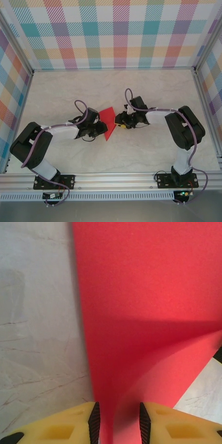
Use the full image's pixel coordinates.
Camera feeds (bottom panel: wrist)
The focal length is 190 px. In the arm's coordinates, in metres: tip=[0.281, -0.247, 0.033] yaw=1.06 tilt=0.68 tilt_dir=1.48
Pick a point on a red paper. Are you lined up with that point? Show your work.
Red paper: pixel (159, 295)
Going straight down, the gripper lands at: (104, 400)
Error right in the image ≈ 0.036 m
Error up in the image ≈ 0.056 m
Image right, in the arm's axes = (cos(yaw), sin(yaw)) = (cos(1.06), sin(1.06)) = (0.489, 0.872)
Image up, in the arm's axes = (-sin(yaw), cos(yaw)) = (-0.872, 0.489)
Move = error right · image right + error up · image up = 0.036 · (0.489, 0.872) + 0.056 · (-0.872, 0.489) = (-0.031, 0.059) m
Goal = tip + move = (0.281, -0.247) + (-0.031, 0.059) = (0.250, -0.188) m
Length of the move = √((-0.031)² + 0.059²) = 0.067 m
Lined up (within 0.02 m)? 0.067 ≥ 0.02, so no
